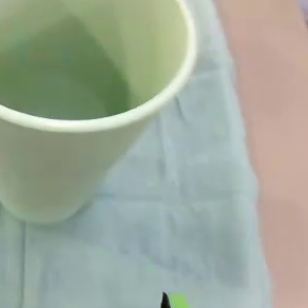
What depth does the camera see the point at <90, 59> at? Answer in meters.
0.185
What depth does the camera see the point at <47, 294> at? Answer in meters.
0.227
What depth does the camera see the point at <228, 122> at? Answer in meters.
0.304
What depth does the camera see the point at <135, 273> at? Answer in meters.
0.252
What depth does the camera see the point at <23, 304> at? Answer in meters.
0.217
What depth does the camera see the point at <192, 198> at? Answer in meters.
0.284
